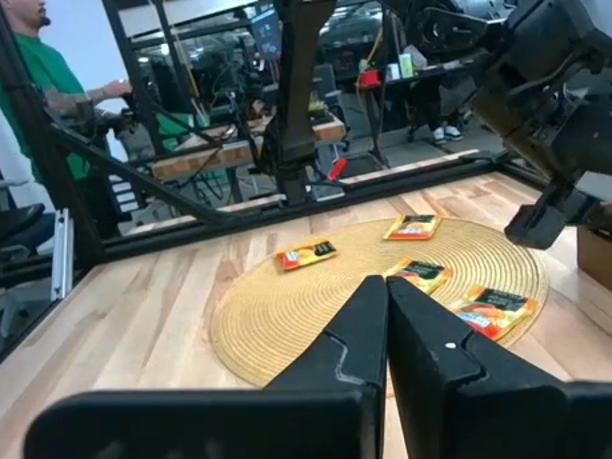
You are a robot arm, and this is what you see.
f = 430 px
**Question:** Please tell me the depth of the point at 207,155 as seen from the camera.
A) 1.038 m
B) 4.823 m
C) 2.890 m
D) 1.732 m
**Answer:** D

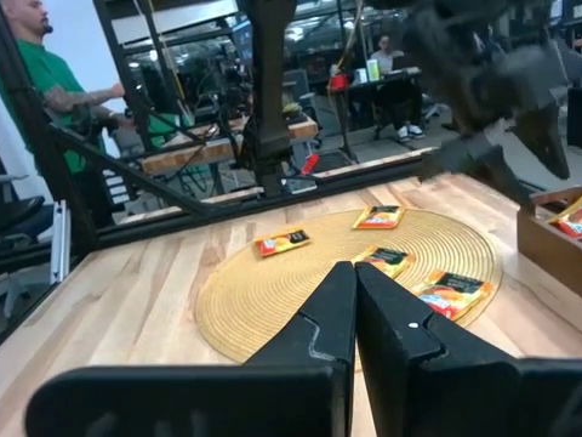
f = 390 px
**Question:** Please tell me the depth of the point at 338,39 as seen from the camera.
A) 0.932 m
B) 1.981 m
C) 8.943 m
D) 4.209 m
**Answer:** D

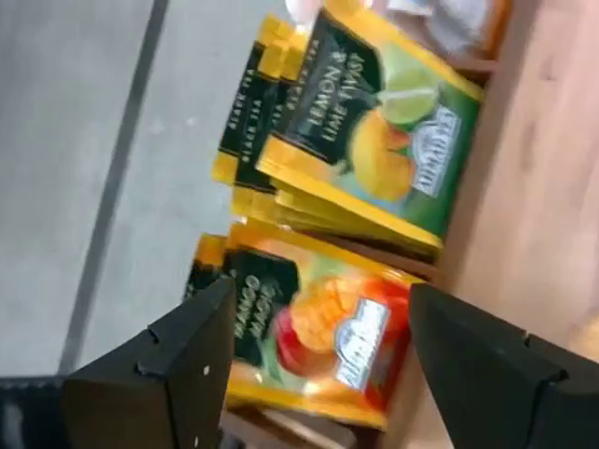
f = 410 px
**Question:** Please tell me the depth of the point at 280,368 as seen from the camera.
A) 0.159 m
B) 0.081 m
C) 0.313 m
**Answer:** A

